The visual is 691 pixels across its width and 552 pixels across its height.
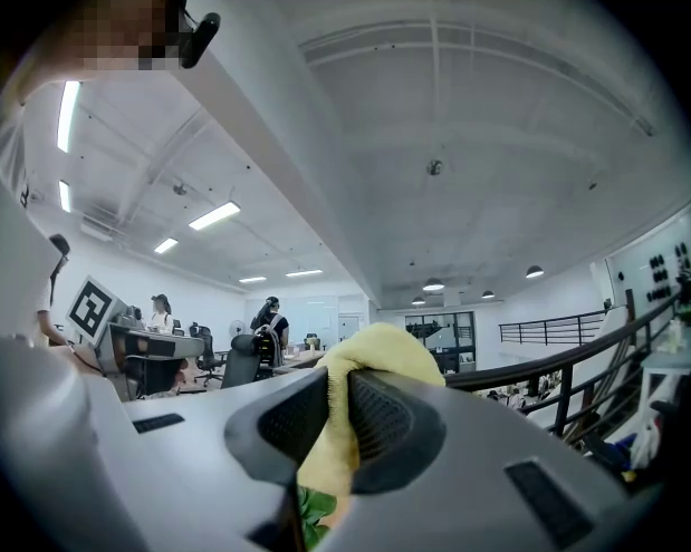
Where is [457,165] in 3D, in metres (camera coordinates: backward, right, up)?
(-2.103, 1.730, 1.726)

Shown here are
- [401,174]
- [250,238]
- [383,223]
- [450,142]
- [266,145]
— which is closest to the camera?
[266,145]

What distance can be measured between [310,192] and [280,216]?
2.788 meters

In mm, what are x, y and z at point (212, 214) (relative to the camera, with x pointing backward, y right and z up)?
(-2038, -1954, 931)

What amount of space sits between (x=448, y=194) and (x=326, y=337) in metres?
4.944

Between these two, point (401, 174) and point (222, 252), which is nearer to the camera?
point (401, 174)

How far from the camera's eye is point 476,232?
142.94 inches

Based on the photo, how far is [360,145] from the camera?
1.975 meters

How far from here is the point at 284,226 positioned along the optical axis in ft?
12.818

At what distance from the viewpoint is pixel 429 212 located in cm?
320.8

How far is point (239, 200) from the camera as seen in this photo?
113.35 inches

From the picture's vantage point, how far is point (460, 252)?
459.2 cm

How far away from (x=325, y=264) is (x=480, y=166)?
4804mm

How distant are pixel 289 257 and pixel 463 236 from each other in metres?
5.155

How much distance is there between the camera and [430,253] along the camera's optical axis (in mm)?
4815

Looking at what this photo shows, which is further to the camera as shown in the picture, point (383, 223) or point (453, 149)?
point (383, 223)

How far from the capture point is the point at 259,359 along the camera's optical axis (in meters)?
1.127

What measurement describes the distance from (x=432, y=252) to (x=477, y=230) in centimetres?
143.5

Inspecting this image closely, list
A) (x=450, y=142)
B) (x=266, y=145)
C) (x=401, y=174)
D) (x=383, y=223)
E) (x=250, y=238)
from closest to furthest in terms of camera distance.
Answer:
(x=266, y=145), (x=450, y=142), (x=401, y=174), (x=383, y=223), (x=250, y=238)

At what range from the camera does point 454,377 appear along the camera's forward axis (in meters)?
0.579

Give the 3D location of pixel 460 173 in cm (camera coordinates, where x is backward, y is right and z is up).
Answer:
(-222.8, 187.0, 168.5)

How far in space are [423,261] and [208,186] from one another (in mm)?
5949
